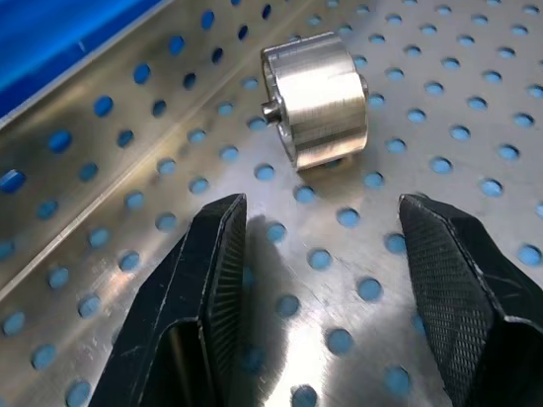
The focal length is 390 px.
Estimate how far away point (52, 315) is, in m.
0.103
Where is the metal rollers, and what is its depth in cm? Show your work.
Location: (316, 101)
Opposite edges: (297, 40), (333, 161)
Size in the image = sqrt((333 - 297)**2 + (161 - 40)**2) = 126 px
Real size ~ 3.6 cm
Depth = focal length * real size / size in the image = 390 * 3.6 / 126 = 11.1 cm
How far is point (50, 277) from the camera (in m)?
0.109
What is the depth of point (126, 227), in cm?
11.5
